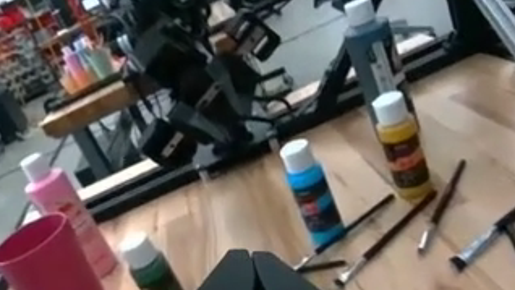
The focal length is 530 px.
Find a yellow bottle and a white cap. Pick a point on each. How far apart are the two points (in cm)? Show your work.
Yellow bottle: pixel (397, 123), depth ≈ 47.6 cm
White cap: pixel (295, 154), depth ≈ 46.6 cm
Difference across the image ≈ 9.9 cm
Depth difference = 47.6 - 46.6 = 1.0 cm
Total distance = √(difference across the image² + depth difference²) = √(9.9² + 1.0²) = 10.0 cm
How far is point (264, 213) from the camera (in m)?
0.601
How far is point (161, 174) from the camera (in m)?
0.817
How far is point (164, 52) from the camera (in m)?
0.539
